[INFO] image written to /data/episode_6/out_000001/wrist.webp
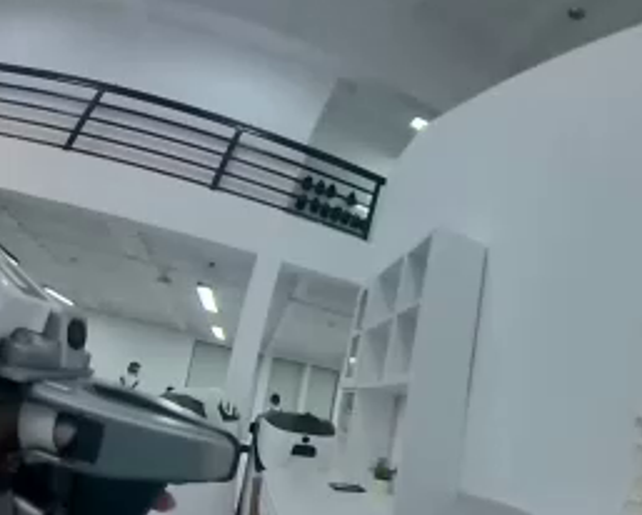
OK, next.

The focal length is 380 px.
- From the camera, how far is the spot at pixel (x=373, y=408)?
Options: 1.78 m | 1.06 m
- 1.78 m
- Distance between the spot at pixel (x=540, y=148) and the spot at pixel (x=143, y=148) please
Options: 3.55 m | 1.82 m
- 3.55 m
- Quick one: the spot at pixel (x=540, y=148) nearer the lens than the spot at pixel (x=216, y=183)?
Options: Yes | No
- Yes
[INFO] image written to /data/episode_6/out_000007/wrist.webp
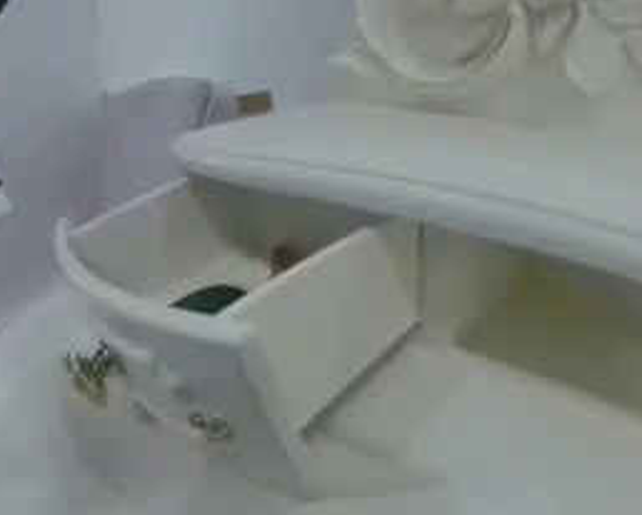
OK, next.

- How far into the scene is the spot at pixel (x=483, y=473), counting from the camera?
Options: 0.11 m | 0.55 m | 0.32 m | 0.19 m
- 0.11 m
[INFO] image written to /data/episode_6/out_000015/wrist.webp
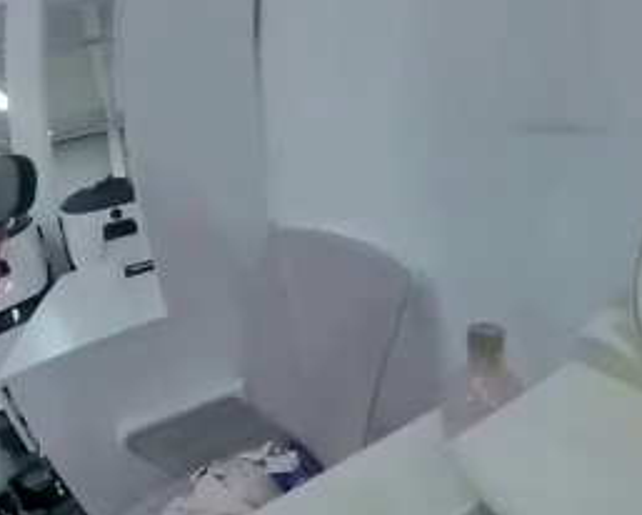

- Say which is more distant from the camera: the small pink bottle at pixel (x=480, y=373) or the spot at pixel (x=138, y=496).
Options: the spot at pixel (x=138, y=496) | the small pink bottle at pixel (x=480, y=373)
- the spot at pixel (x=138, y=496)
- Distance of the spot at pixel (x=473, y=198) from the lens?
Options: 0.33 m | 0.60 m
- 0.33 m
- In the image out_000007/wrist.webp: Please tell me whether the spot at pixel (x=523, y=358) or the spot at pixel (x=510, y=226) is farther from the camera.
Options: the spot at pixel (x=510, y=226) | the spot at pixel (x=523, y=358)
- the spot at pixel (x=523, y=358)
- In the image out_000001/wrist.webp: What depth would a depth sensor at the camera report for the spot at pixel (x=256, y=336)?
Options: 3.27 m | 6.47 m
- 3.27 m
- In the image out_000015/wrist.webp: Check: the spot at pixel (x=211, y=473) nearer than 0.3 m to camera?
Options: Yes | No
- No
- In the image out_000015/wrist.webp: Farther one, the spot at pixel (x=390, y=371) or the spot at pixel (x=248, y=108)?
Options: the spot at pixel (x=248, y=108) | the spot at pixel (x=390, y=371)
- the spot at pixel (x=248, y=108)
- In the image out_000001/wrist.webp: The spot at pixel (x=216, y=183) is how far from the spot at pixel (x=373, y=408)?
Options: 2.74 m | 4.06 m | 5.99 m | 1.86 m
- 2.74 m
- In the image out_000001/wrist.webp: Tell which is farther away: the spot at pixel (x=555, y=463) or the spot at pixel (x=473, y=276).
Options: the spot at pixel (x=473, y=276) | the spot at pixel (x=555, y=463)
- the spot at pixel (x=473, y=276)
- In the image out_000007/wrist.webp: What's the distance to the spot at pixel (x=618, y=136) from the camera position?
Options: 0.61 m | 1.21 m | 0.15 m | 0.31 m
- 0.15 m
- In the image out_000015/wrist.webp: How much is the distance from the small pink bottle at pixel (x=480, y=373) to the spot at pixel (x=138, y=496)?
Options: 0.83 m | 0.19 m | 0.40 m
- 0.83 m
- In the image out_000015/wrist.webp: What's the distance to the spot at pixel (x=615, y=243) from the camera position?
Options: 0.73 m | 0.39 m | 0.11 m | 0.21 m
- 0.21 m
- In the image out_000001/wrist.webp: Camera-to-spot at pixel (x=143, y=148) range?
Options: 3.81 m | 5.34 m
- 3.81 m
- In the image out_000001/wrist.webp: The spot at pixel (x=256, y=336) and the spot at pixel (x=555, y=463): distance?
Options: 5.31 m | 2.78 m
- 2.78 m
